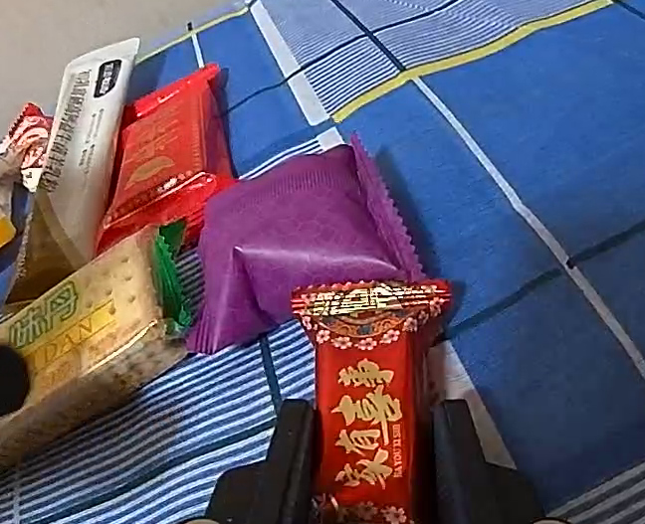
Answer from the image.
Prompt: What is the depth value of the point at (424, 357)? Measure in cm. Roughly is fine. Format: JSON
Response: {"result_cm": 13}

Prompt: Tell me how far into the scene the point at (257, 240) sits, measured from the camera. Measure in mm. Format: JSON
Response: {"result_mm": 154}

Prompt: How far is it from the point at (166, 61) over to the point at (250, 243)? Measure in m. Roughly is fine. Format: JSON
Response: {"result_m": 0.21}

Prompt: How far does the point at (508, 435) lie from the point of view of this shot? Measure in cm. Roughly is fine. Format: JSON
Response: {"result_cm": 12}

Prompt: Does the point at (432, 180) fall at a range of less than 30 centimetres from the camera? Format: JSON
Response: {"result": true}

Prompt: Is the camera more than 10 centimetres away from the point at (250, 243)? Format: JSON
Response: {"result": true}

